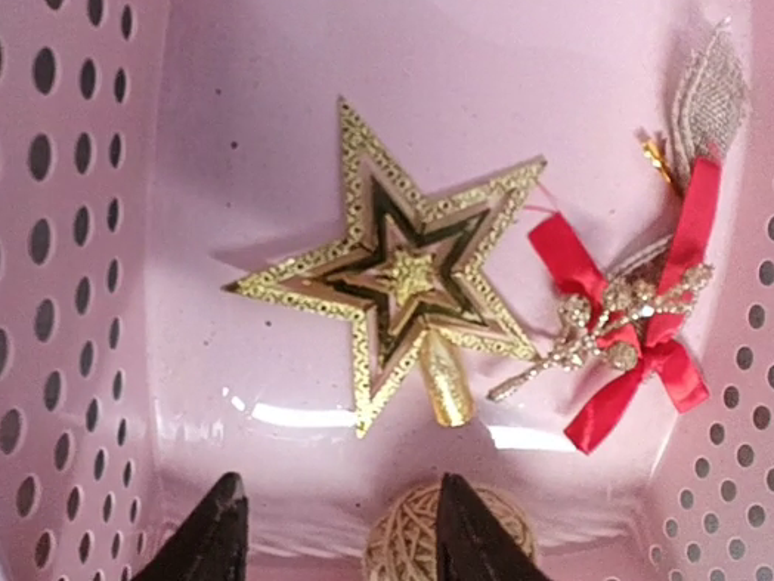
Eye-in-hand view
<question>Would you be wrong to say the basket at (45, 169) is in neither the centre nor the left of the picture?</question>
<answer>Yes.</answer>
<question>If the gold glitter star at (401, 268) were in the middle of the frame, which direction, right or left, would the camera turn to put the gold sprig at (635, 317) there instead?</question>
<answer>Right.</answer>
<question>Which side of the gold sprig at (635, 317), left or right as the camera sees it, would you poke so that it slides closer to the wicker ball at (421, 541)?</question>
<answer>Right.</answer>
